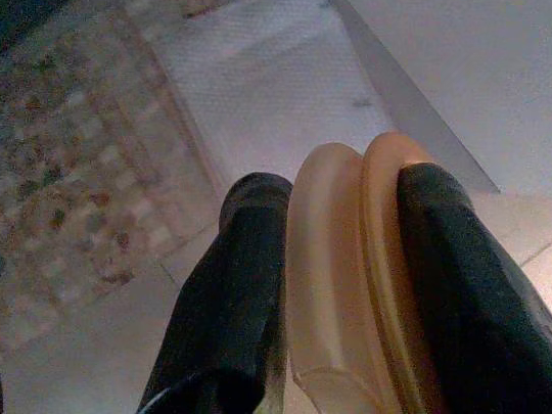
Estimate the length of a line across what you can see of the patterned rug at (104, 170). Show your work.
Actual span ≈ 38.3 cm
Edge pixels: (36, 58), (158, 259)
Apparent span = √((158 − 36)² + (259 − 58)²) = 235 px
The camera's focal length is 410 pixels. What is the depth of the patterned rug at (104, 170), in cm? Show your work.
Depth = focal length × actual span ÷ apparent span = 410 × 38.3 ÷ 235 = 66.8 cm
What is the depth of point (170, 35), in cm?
65.6
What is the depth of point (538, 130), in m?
0.425
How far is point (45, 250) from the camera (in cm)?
65.5
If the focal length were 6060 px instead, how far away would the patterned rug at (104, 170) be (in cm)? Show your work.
Depth = focal length × actual span ÷ apparent span = 6060 × 38.3 ÷ 235 = 987.7 cm
